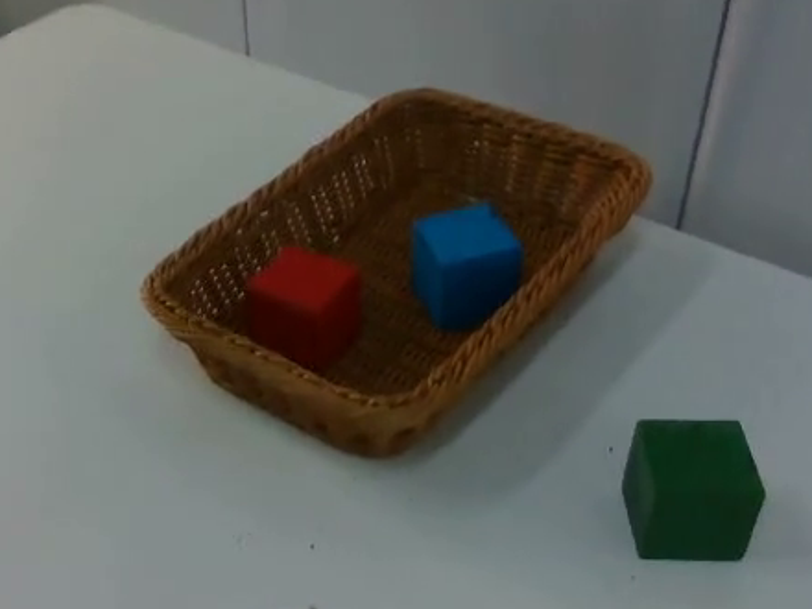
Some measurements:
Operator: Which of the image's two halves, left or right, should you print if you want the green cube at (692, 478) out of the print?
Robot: left
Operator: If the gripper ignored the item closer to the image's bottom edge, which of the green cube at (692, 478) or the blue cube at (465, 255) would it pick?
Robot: the blue cube
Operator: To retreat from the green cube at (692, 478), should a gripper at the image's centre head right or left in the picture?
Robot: left
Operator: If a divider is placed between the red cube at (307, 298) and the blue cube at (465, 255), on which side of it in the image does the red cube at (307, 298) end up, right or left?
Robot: left
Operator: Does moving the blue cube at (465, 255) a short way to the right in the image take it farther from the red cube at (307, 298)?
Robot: yes
